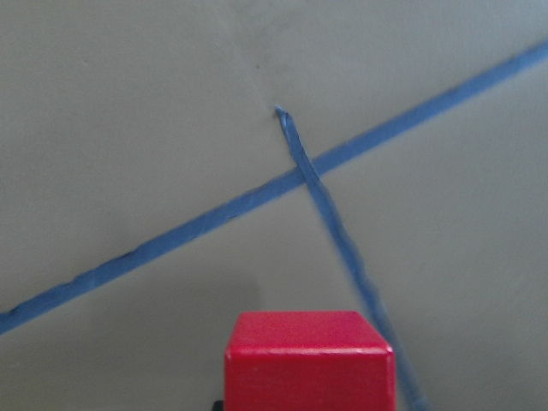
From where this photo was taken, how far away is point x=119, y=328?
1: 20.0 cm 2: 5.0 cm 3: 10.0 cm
1

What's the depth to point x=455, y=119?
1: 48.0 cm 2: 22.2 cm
2

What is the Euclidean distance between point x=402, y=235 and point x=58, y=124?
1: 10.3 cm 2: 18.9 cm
2

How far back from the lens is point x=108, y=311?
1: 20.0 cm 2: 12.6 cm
1

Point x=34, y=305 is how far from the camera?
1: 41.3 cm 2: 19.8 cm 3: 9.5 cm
2

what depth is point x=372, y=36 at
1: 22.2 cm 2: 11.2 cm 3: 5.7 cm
1

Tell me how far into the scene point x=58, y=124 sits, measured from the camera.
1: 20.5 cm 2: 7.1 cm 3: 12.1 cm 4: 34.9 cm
1

